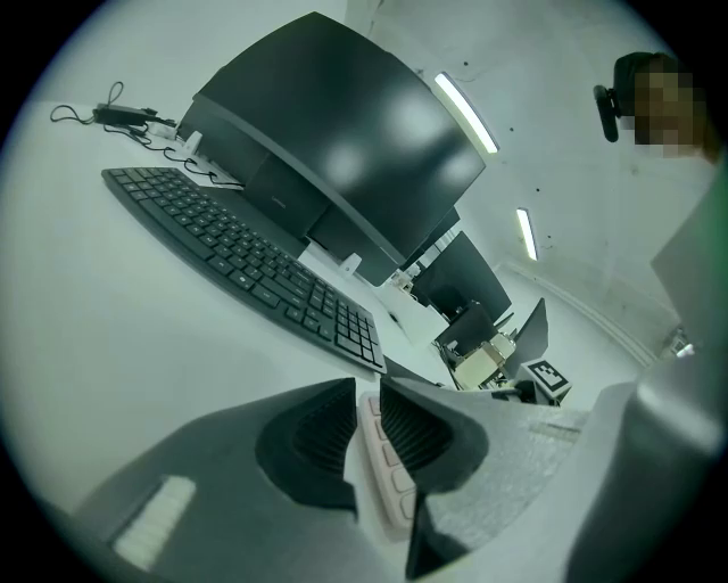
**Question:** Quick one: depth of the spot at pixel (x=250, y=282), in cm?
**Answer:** It's about 14.1 cm away.

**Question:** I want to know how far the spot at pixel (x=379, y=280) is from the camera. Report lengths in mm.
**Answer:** Estimated at 524 mm.

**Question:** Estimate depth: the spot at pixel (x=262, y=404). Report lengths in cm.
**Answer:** 6.1 cm or so.

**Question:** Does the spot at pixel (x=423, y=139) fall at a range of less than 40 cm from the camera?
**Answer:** Yes

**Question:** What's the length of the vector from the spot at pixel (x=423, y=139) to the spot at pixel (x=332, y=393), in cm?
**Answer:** That's roughly 39.5 cm.

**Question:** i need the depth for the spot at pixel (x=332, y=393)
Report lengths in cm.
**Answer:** It's 8.5 cm away.

